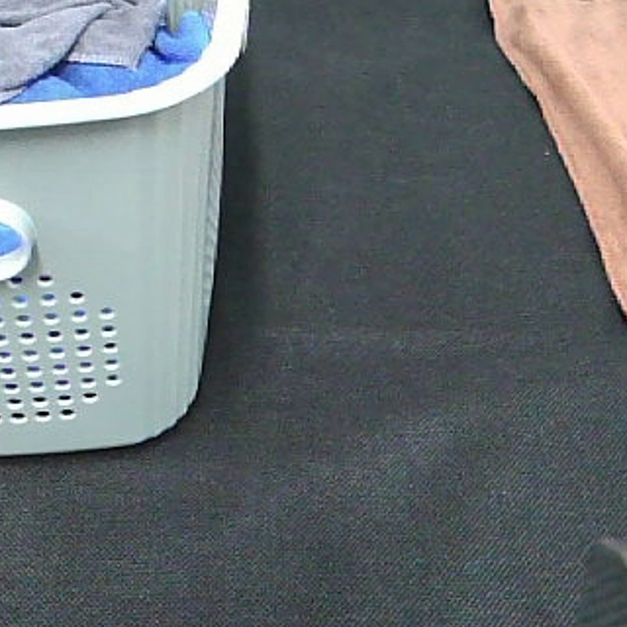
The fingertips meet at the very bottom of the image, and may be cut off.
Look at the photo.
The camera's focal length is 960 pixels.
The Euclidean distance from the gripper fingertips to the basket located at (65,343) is 10 inches.
